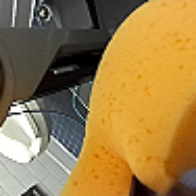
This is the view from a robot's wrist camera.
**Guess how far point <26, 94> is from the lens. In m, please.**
0.204

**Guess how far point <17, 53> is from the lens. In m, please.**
0.205

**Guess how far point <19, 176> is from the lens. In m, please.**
1.161

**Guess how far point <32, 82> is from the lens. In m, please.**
0.209

